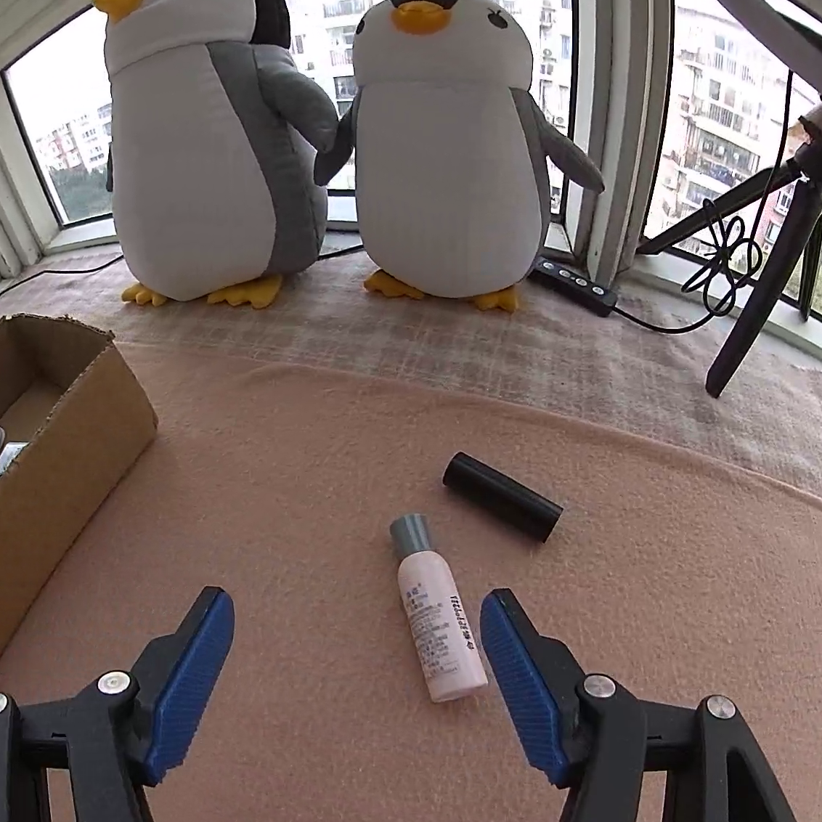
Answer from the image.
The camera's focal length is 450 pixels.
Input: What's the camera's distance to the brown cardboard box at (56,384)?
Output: 27.1 centimeters
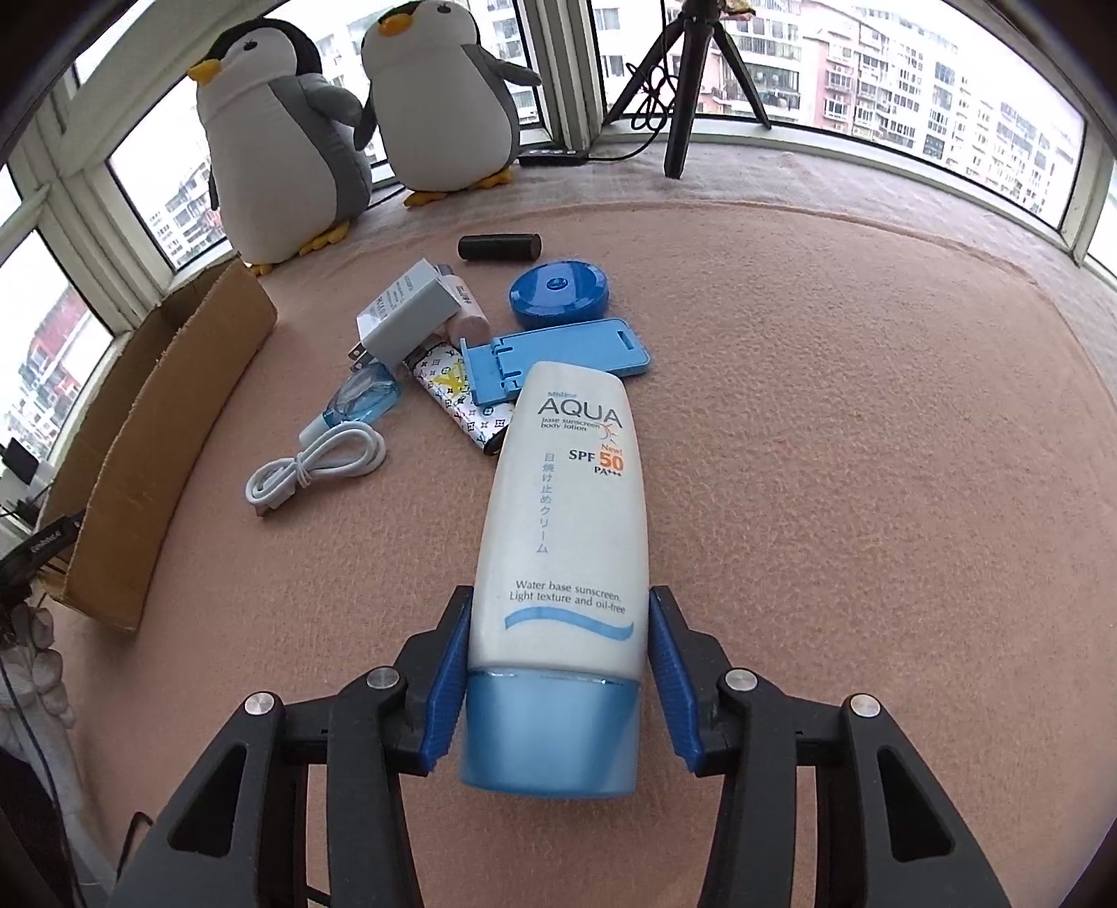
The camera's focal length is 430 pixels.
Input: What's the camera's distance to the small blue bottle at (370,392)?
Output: 18.1 centimeters
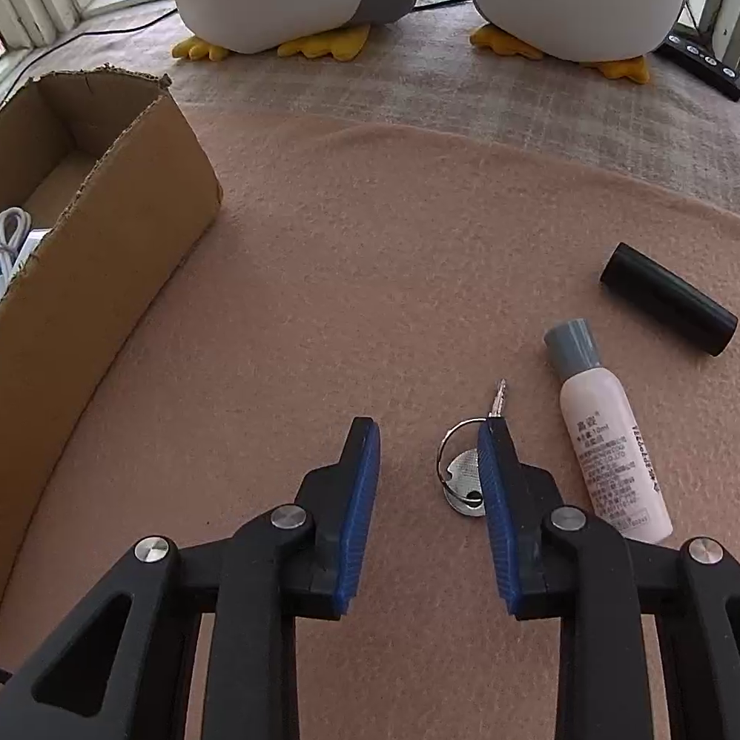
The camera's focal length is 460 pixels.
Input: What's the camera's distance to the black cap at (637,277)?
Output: 14.4 centimeters
